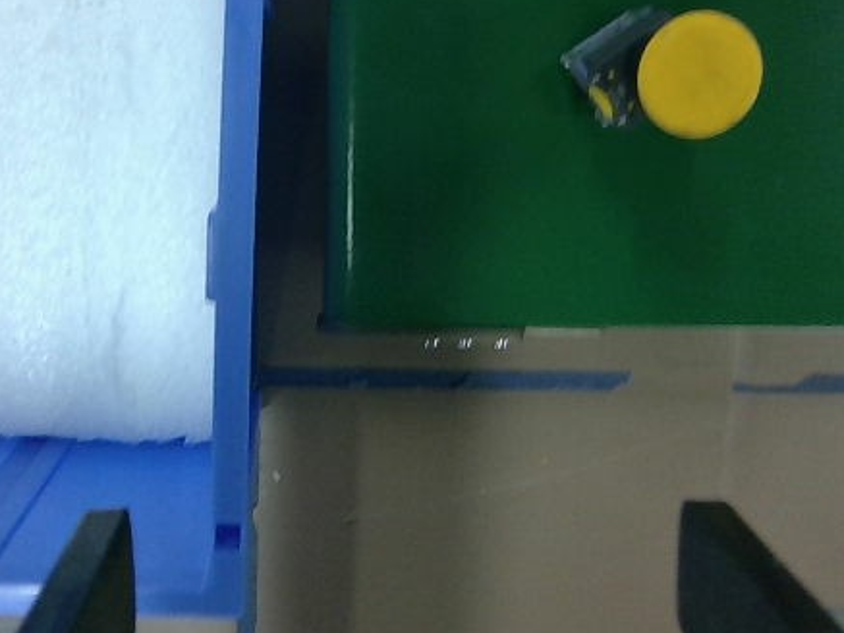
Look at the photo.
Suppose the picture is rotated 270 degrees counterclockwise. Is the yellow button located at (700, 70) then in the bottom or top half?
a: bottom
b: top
a
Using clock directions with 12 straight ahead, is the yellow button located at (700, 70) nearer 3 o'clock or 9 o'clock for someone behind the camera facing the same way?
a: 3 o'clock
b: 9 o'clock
a
